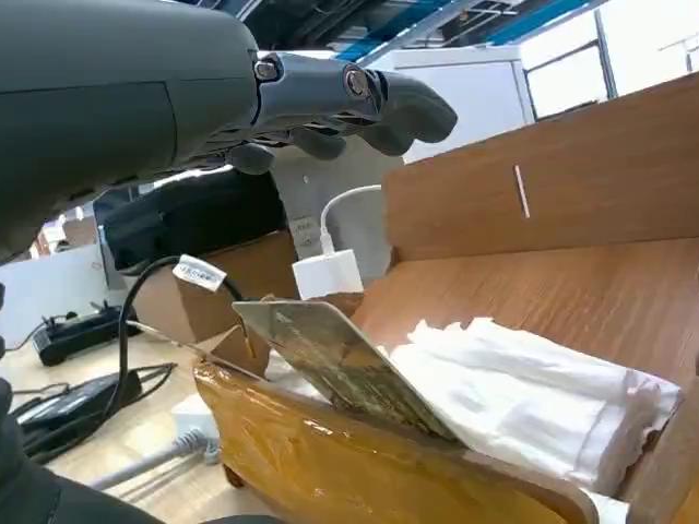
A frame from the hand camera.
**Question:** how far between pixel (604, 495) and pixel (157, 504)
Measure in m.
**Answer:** roughly 0.222 m

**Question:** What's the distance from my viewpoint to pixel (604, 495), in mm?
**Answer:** roughly 122 mm

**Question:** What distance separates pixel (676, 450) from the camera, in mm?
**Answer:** roughly 81 mm

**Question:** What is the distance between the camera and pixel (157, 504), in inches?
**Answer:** roughly 9.7 in

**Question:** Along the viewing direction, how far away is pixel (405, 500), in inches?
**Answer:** roughly 4.9 in

